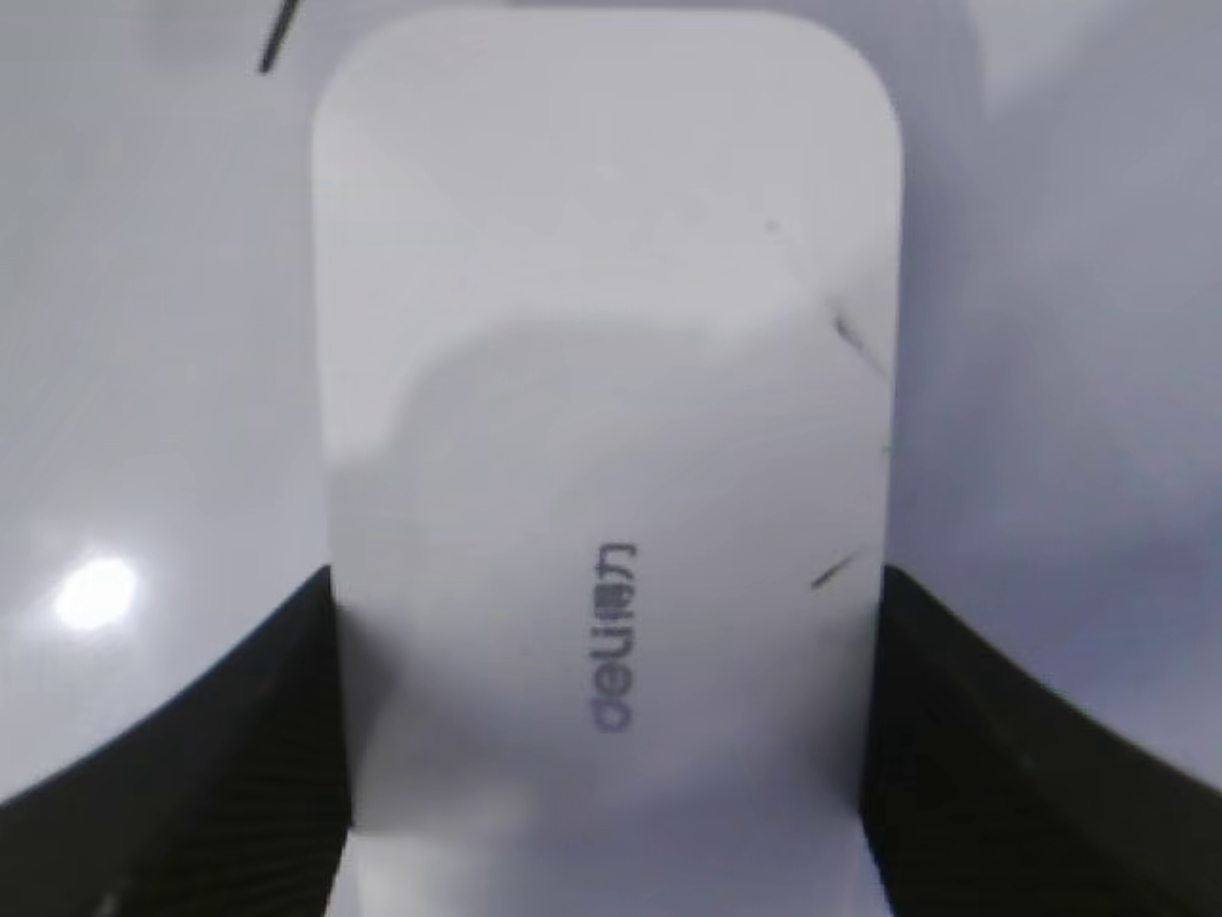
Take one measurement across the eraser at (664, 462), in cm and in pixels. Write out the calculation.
True size ≈ 5.9 cm
Edges: (325, 462), (888, 462)
Size in pixels = 888 - 325 = 563 px
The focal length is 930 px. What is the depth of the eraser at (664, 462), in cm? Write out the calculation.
Distance = focal length * true size / size in pixels = 930 * 5.9 / 563 = 9.7 cm
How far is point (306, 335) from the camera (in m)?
0.140
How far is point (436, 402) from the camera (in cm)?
9.5
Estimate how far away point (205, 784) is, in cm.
7.3
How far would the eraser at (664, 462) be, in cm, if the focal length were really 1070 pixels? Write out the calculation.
Distance = focal length * true size / size in pixels = 1070 * 5.9 / 563 = 11.2 cm
